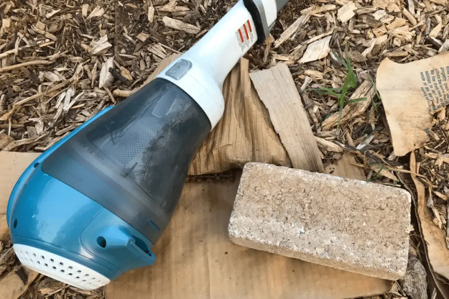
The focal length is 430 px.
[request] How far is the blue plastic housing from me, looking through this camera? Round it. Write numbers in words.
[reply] forty-three centimetres
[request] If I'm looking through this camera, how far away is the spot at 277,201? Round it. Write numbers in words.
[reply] fifty-one centimetres
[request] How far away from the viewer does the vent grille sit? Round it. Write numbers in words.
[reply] forty-four centimetres
